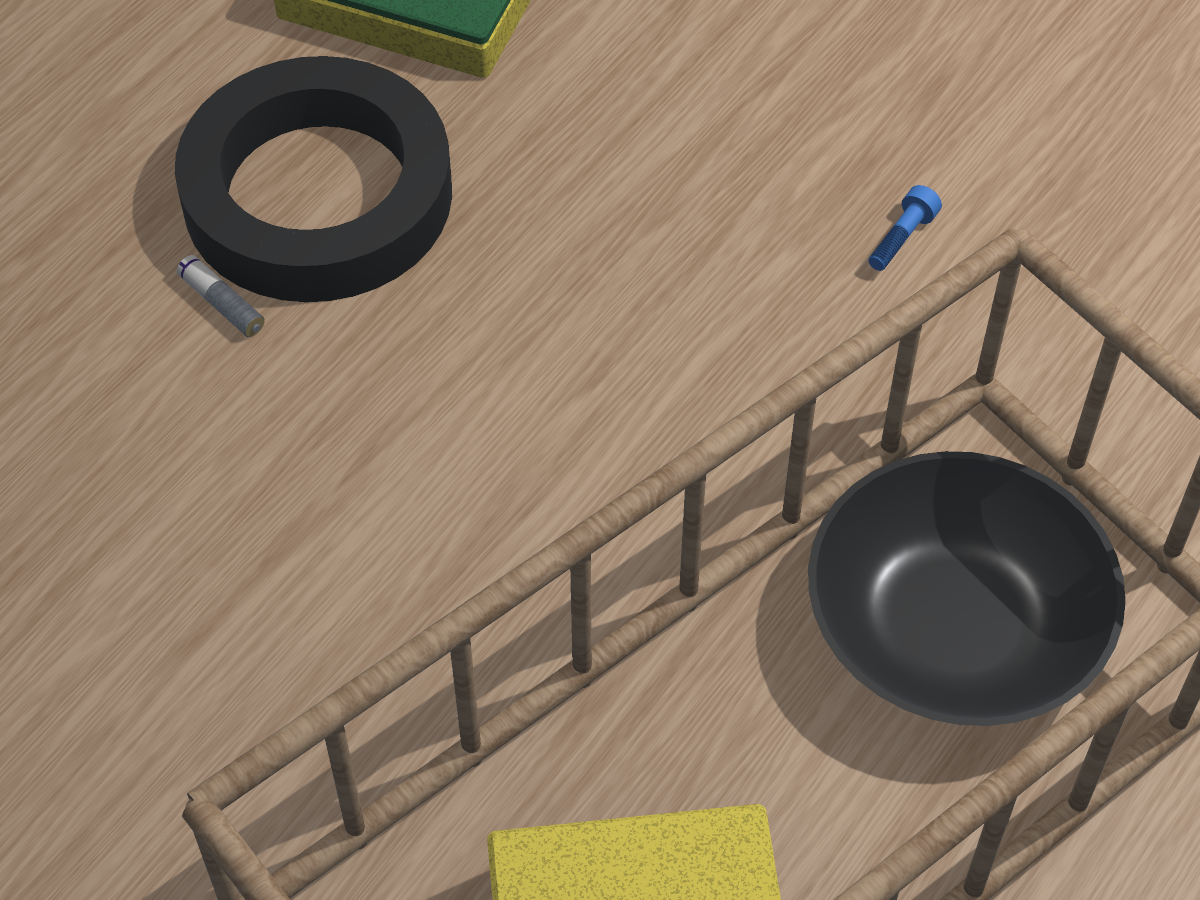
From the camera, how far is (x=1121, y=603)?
830 millimetres

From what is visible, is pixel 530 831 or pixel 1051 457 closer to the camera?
pixel 530 831

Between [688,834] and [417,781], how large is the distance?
0.100m

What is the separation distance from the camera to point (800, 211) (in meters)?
0.966

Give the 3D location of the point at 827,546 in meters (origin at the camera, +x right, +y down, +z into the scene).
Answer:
(0.084, 0.036, 0.848)

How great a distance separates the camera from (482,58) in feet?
3.262

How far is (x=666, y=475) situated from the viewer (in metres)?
0.771

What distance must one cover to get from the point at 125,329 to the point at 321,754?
0.691 feet

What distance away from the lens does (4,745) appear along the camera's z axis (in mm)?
831

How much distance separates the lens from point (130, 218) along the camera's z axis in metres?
0.964

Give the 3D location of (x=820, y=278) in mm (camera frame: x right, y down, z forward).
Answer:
(91, -71, 946)

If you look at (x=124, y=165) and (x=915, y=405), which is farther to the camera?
(x=124, y=165)

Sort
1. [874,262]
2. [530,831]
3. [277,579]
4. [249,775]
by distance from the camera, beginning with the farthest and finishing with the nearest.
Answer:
[874,262] > [277,579] > [530,831] > [249,775]

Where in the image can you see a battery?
[220, 296]

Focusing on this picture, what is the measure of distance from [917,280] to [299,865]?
35.1 cm

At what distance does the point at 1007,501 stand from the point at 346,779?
275 millimetres

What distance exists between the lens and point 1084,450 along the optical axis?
870 millimetres

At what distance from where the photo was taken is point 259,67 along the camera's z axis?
3.210 feet
